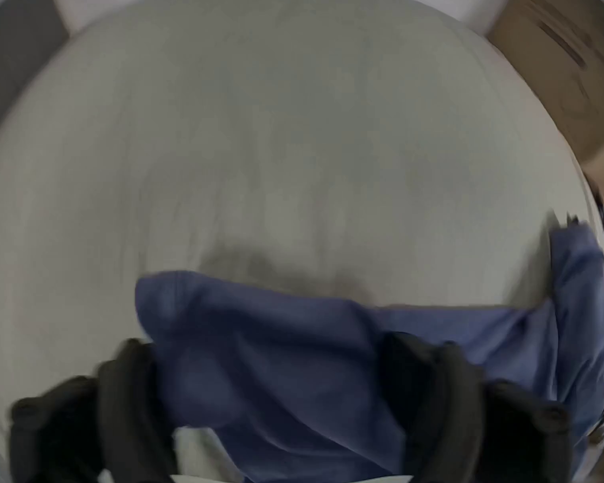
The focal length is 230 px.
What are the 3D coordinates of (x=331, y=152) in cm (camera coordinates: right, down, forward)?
(1.7, -5.0, 11.9)

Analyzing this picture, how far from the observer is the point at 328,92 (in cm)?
13.4

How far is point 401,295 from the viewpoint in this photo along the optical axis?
10.2cm

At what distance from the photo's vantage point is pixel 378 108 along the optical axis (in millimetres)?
135

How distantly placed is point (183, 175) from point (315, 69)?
0.127 m

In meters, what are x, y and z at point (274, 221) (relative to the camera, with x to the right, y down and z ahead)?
(-0.013, -0.009, 0.106)

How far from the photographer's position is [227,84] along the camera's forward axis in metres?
0.128

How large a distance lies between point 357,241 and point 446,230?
2.29 inches

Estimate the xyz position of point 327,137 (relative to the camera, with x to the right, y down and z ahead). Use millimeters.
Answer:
(15, -61, 122)

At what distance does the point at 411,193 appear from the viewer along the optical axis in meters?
0.119

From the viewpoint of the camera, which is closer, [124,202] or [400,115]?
[124,202]

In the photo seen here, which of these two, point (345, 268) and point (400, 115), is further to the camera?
point (400, 115)

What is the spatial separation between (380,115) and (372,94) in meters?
0.024

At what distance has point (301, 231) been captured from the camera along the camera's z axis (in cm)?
10.6

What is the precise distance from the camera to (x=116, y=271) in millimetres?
91

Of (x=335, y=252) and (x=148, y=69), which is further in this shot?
(x=148, y=69)

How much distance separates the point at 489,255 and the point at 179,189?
7.48 inches

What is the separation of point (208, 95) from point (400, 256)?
156 mm

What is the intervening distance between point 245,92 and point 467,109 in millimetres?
205

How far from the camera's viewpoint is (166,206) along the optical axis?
4.02 inches

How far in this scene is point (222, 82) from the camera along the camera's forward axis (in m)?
0.128
